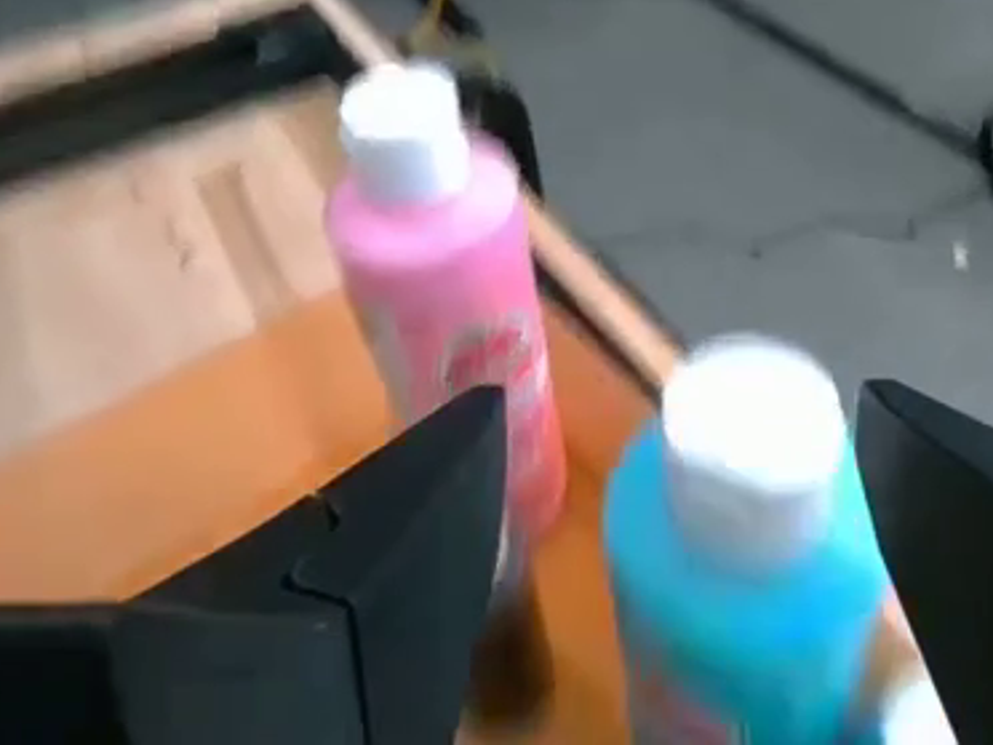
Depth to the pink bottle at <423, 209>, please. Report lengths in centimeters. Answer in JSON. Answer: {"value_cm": 20.3}
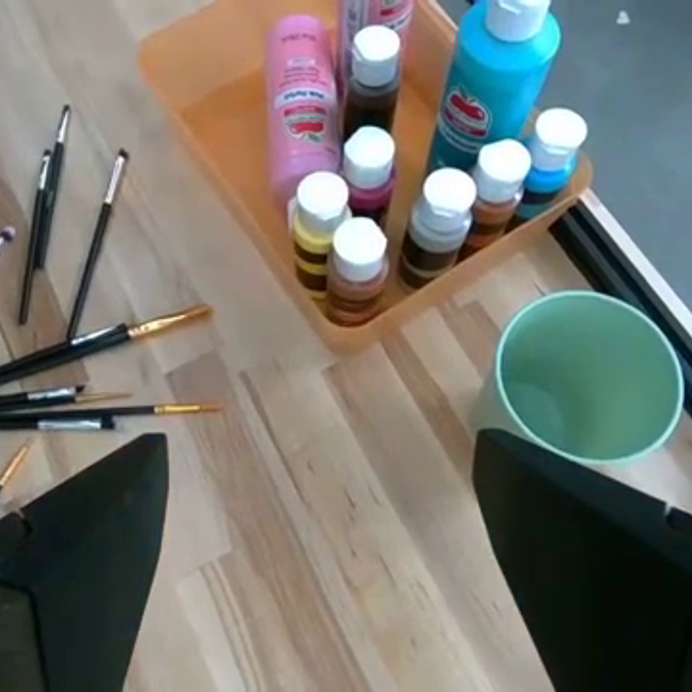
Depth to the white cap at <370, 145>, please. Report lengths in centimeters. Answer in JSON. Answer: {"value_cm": 33.3}
